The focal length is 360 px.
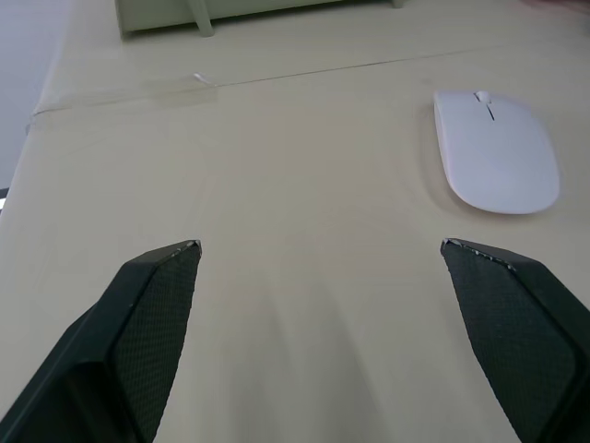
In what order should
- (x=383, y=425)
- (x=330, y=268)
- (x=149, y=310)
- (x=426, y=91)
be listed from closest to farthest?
(x=149, y=310), (x=383, y=425), (x=330, y=268), (x=426, y=91)

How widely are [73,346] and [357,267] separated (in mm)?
133

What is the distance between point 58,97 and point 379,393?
0.33 m

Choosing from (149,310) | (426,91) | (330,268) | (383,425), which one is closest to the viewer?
(149,310)

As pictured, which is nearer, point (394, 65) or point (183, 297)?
point (183, 297)

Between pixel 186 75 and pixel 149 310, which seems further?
pixel 186 75

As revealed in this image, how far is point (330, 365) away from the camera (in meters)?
0.14

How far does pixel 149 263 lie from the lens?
74mm

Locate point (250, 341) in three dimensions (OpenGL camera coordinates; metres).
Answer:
(-0.018, -0.050, -0.150)

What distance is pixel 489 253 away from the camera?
0.263 feet

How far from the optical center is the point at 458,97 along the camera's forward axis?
26.3 centimetres

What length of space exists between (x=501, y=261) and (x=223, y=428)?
106 mm

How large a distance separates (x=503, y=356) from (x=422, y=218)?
12.8 cm

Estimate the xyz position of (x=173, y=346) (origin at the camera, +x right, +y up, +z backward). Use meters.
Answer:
(-0.027, -0.028, -0.079)

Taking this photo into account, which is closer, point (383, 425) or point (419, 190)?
point (383, 425)

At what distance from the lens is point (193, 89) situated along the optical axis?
300 millimetres

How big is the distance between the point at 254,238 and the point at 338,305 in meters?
0.06

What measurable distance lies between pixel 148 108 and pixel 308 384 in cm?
24.1

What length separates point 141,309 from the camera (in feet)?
0.21

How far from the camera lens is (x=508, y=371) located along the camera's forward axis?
0.235 feet

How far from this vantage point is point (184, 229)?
0.648 feet

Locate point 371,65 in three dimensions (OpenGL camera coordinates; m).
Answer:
(0.066, 0.132, -0.310)

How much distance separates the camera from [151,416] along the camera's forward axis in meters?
0.07
